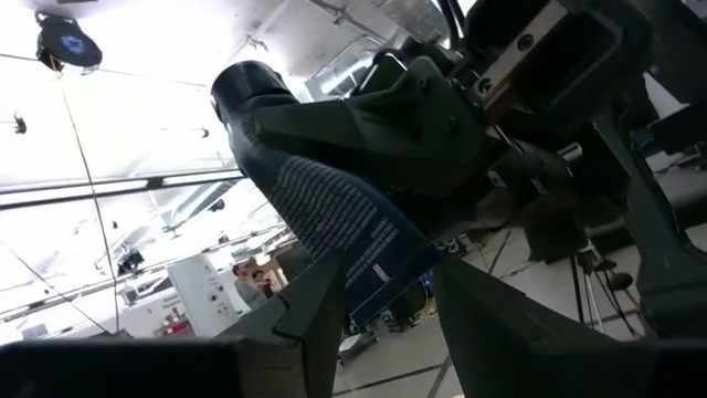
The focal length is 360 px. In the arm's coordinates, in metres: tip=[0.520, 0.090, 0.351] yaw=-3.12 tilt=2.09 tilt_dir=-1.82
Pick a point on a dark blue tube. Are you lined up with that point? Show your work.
Dark blue tube: pixel (339, 216)
Going straight down, the gripper lands at: (389, 264)
Gap right in the image ~ -0.008 m
Gap up in the image ~ 0.007 m
Image right, in the arm's axes = (cos(yaw), sin(yaw)) = (cos(-3.12), sin(-3.12)) = (-1.000, -0.022)
Image up, in the arm's axes = (-sin(yaw), cos(yaw)) = (0.022, -1.000)
Move = gap right * image right + gap up * image up = -0.008 * (-1.000, -0.022) + 0.007 * (0.022, -1.000) = (0.008, -0.007) m
New position = tip + move = (0.520, 0.090) + (0.008, -0.007) = (0.528, 0.083) m
Distance to move = sqrt(0.008**2 + (-0.007)**2) = 0.011 m
Lined up (within 0.02 m)? 0.011 < 0.02, so yes
